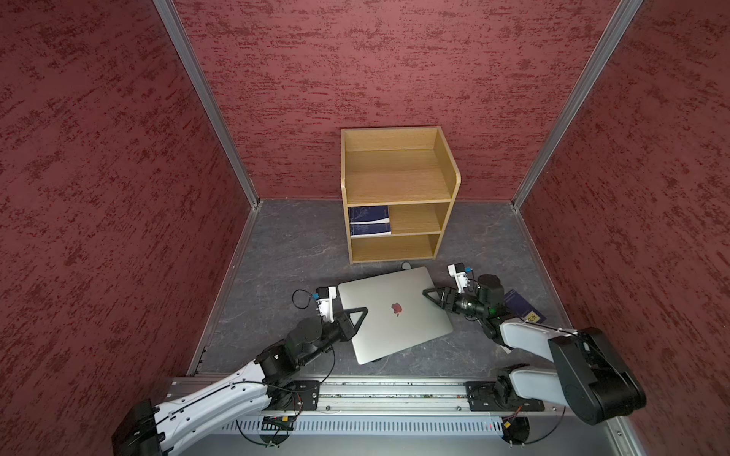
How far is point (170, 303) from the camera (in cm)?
76.0
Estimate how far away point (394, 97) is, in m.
0.904
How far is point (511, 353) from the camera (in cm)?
82.4
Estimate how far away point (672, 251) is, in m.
0.624
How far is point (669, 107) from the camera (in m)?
0.631
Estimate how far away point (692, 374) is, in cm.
58.3
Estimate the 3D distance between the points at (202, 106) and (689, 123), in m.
1.289
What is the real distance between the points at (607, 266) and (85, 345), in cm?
127.0
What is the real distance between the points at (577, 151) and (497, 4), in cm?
52.5
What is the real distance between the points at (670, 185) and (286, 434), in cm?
109.2
